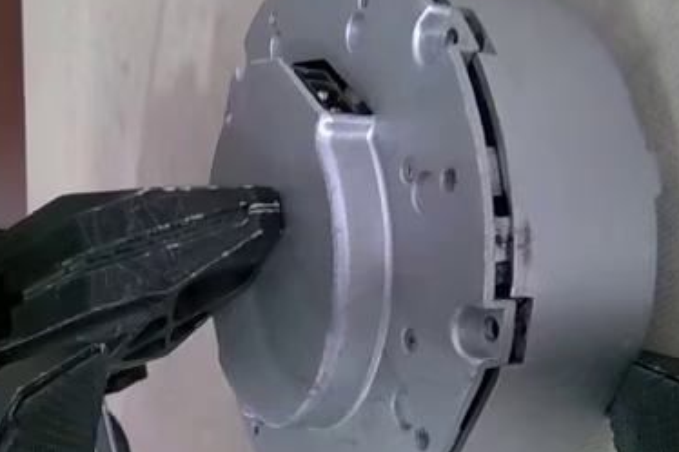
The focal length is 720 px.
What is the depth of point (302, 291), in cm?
11.1
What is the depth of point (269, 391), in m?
0.12
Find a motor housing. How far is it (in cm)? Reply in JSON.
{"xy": [540, 253], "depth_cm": 8.1}
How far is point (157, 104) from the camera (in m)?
0.27
